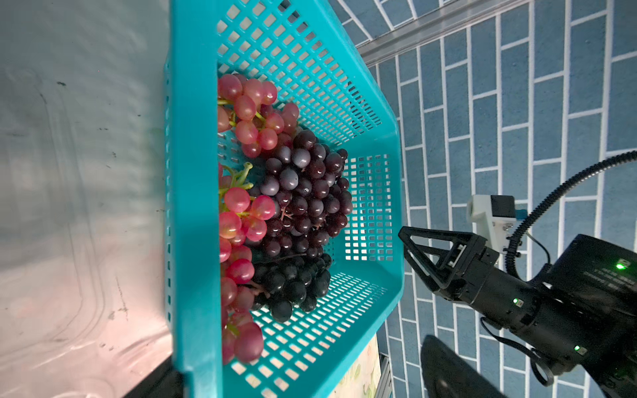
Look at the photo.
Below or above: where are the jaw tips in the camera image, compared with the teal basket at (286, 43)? below
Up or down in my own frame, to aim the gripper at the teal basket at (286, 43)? up
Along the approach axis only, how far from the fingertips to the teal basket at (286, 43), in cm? 15.7
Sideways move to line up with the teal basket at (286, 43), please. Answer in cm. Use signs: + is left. +2.1
